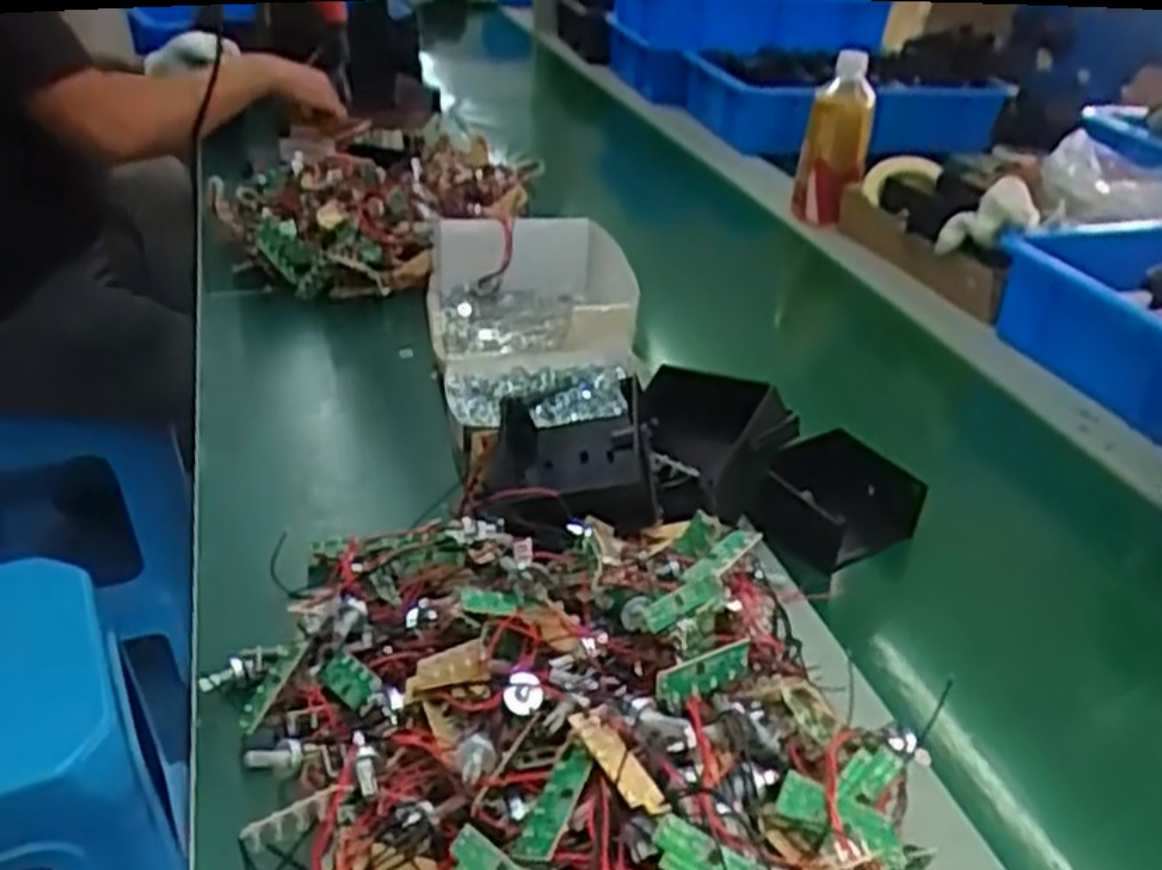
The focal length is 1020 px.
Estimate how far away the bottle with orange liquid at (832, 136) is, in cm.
113.7
